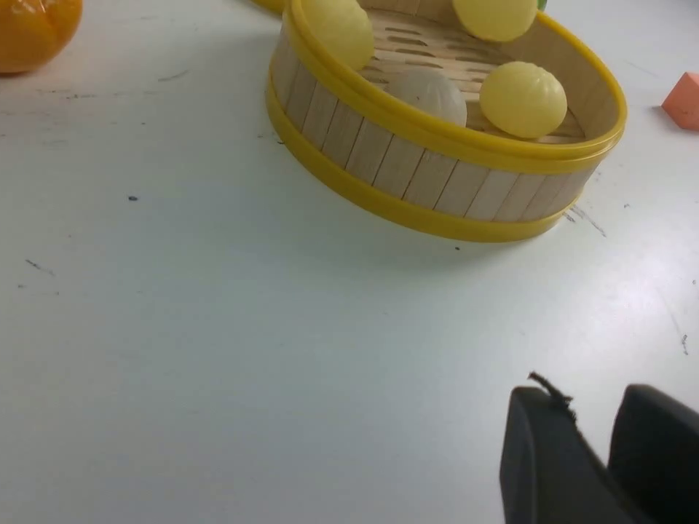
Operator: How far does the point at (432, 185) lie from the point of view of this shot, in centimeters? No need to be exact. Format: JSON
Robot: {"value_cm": 36}
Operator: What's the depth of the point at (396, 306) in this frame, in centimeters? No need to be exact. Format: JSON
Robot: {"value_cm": 33}
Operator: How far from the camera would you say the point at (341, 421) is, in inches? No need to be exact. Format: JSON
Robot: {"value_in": 11}
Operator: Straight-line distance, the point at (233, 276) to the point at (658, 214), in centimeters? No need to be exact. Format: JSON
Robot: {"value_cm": 32}
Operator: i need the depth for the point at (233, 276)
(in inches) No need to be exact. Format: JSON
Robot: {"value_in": 12}
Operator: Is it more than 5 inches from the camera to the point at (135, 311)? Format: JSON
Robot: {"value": true}
